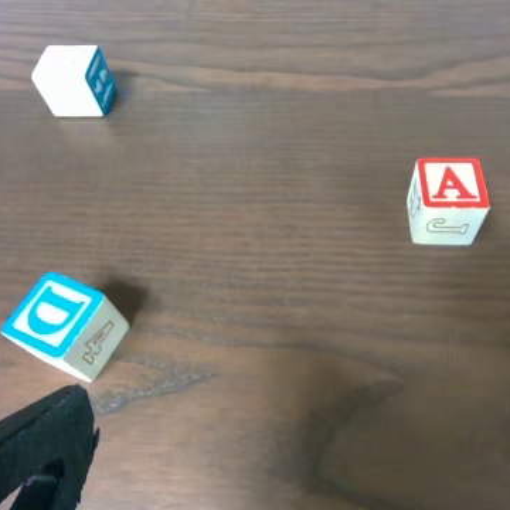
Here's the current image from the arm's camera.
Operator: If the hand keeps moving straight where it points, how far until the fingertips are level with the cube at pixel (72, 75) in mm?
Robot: 197 mm
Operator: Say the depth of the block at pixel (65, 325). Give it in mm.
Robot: 173 mm
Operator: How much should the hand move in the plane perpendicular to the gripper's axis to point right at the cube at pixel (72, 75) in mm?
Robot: 132 mm left; 56 mm up
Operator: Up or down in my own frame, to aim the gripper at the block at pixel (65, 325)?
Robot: down
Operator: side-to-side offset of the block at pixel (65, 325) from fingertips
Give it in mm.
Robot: 93 mm left
